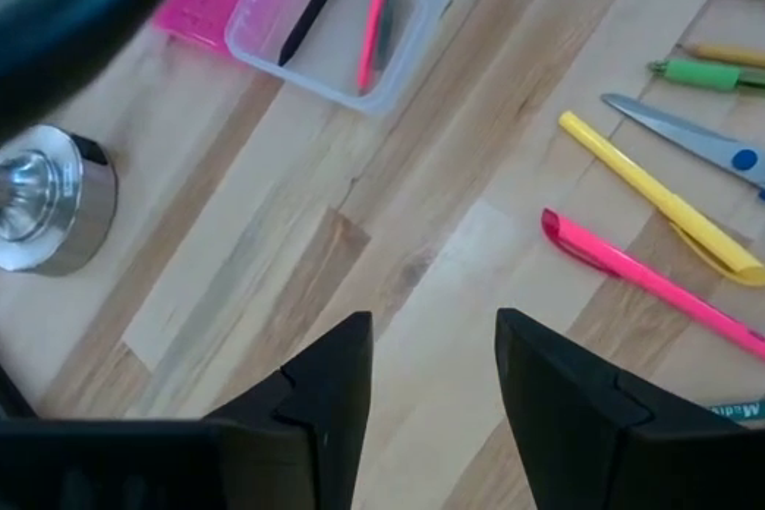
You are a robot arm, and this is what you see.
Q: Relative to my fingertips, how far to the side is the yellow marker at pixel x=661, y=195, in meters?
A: right by 0.133 meters
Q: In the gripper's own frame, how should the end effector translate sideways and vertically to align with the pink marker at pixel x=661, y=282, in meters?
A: right by 0.130 meters, down by 0.044 meters
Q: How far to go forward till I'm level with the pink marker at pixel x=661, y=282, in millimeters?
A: 130 millimeters
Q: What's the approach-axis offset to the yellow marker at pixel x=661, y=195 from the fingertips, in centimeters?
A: 15.1 centimeters
